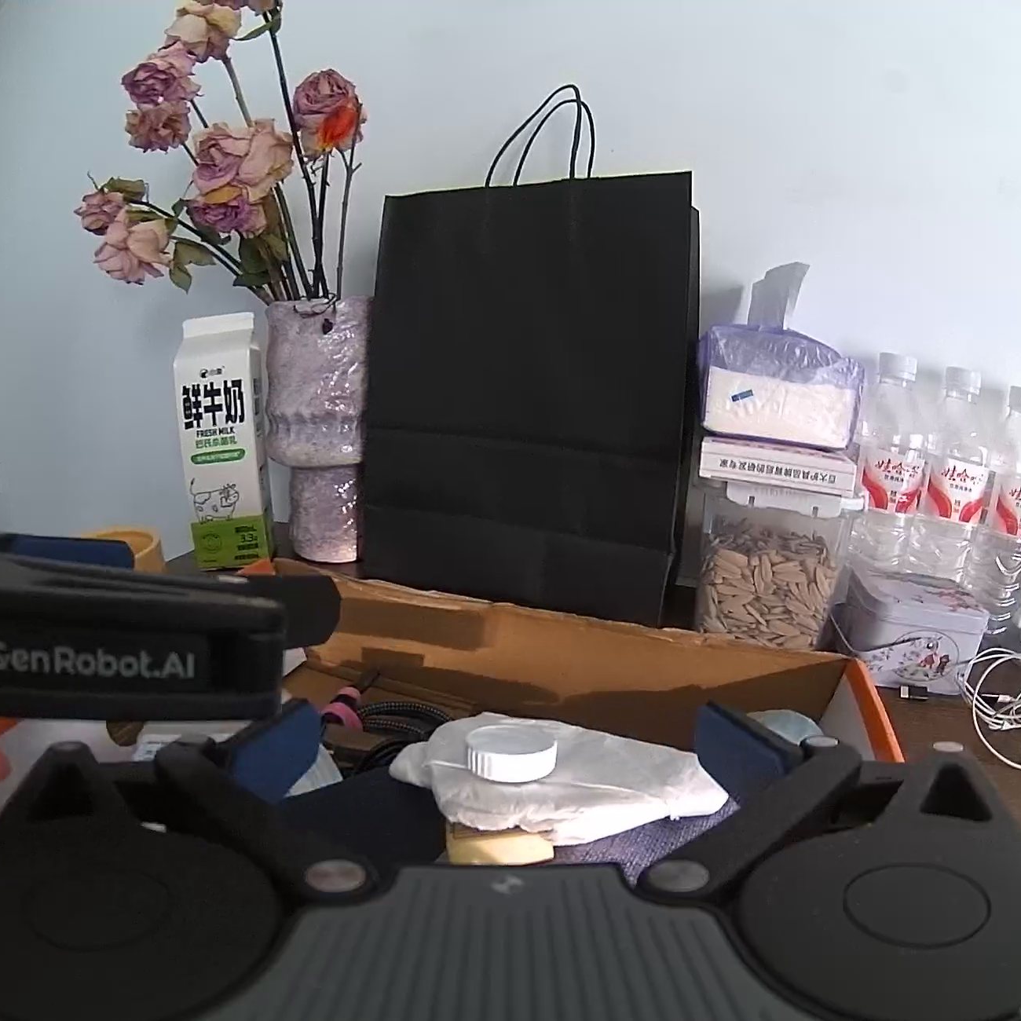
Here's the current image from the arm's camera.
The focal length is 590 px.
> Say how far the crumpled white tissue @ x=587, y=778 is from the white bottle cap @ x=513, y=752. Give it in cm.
2.5
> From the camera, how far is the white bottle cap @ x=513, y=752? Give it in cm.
18.0
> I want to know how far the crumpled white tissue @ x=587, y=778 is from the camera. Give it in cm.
17.2
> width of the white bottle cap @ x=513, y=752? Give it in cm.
2.9
